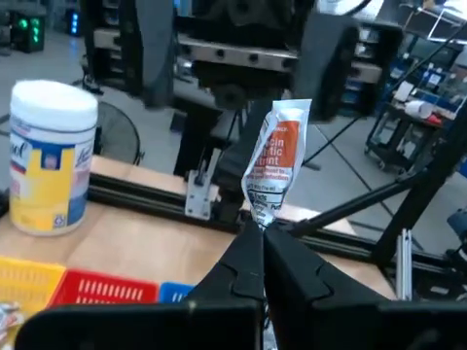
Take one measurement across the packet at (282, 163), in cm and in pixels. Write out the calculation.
Real size ≈ 1.6 cm
Opposite edges: (253, 152), (298, 169)
Apparent size = √((298 - 253)² + (169 - 152)²) = 48 px
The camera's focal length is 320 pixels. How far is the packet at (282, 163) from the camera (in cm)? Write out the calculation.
Depth = focal length × real size / apparent size = 320 × 1.6 / 48 = 10.7 cm
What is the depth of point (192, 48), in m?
0.185
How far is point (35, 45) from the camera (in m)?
4.114
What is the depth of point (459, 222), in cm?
210.9
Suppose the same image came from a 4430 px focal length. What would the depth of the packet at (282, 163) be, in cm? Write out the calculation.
Depth = focal length × real size / apparent size = 4430 × 1.6 / 48 = 147.7 cm
